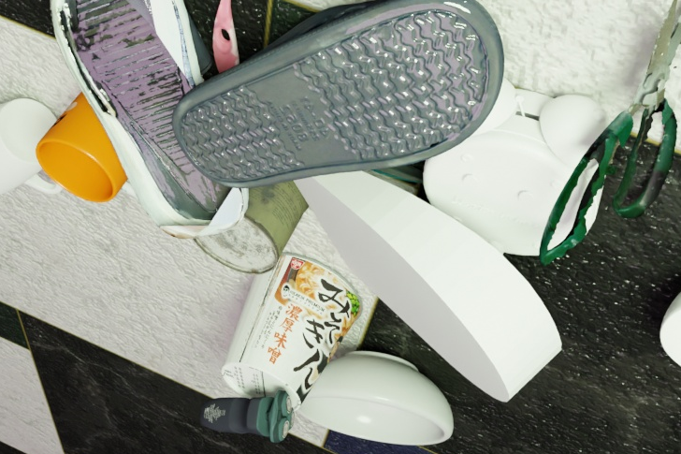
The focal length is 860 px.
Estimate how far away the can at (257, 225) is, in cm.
77.8
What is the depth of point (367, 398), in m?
0.906
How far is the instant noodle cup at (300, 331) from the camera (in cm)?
87.8
